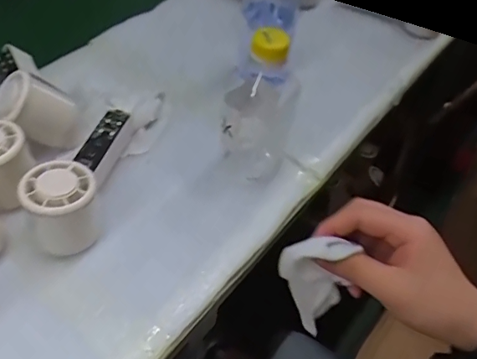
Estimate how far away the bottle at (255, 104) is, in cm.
43.8
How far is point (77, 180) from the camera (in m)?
0.402
